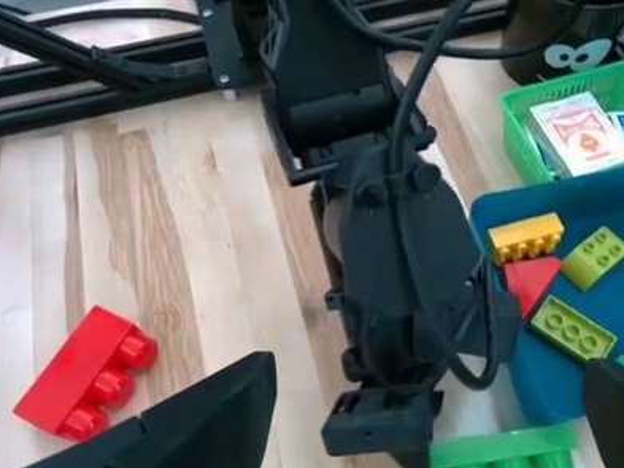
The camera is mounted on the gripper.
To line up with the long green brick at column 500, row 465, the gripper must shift right.
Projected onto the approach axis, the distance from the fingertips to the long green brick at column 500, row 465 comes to 20.9cm.
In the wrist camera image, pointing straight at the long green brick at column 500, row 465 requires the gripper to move down.
